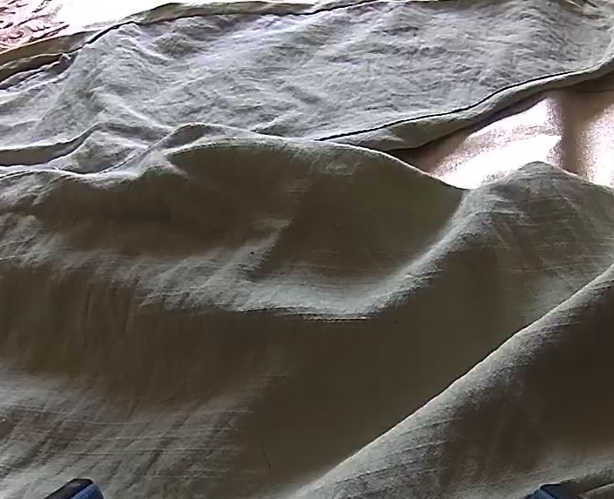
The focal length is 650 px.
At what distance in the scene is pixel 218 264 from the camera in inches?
9.23

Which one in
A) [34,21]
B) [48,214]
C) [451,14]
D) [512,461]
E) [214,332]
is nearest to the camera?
[512,461]

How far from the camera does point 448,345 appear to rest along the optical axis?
0.666 ft

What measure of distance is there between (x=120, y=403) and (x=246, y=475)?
0.180ft

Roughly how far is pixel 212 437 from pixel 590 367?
121 mm

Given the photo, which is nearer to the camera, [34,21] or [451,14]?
[451,14]

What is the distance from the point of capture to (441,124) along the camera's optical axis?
1.002 feet

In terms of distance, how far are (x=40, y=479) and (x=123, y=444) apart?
32 mm

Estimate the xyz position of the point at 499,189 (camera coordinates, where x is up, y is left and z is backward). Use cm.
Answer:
(2.3, -7.1, -23.2)

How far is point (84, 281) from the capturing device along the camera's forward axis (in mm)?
240

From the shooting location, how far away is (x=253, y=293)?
22.1 cm

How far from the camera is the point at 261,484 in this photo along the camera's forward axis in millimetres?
187

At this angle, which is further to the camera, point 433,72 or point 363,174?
point 433,72

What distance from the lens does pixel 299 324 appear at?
0.687 feet

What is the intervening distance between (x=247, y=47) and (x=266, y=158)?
17.3 cm

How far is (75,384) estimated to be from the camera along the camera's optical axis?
223 millimetres

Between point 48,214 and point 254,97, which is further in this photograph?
point 254,97

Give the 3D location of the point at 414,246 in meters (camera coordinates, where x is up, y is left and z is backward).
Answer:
(0.002, -0.038, -0.229)

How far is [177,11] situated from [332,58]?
5.42 inches

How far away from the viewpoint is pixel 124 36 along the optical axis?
431 mm

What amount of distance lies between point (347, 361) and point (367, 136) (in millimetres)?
132

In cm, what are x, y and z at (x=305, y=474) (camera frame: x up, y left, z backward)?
(-6.7, 0.1, -18.7)

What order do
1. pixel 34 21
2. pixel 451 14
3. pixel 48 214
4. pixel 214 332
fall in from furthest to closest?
1. pixel 34 21
2. pixel 451 14
3. pixel 48 214
4. pixel 214 332
